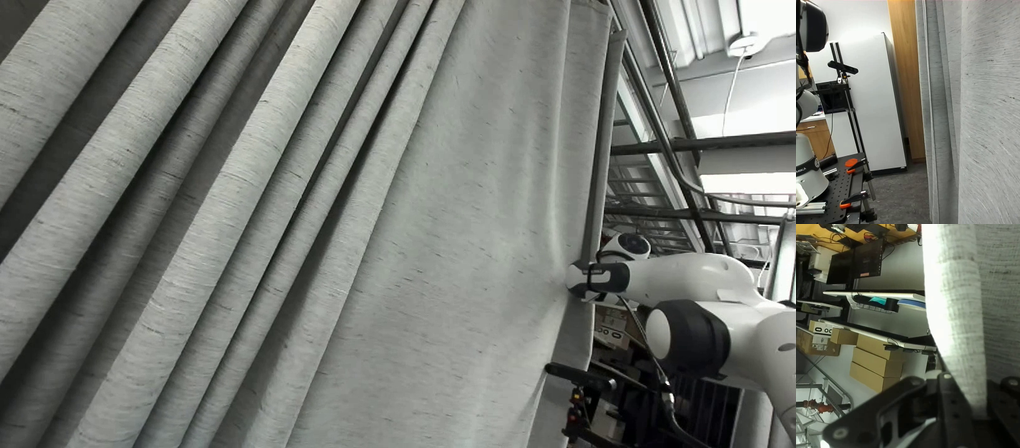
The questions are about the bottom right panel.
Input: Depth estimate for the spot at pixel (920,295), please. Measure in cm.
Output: The depth is 141.7 centimetres.
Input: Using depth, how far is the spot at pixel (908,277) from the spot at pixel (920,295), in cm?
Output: Close to 67.1 centimetres.
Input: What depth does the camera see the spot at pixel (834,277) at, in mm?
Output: Depth: 2556 millimetres.
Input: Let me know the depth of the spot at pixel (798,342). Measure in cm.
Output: The spot at pixel (798,342) sits about 316.6 centimetres away.
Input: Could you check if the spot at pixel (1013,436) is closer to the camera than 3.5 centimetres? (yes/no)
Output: no
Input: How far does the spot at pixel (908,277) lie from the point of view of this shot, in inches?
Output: About 80.0 inches.
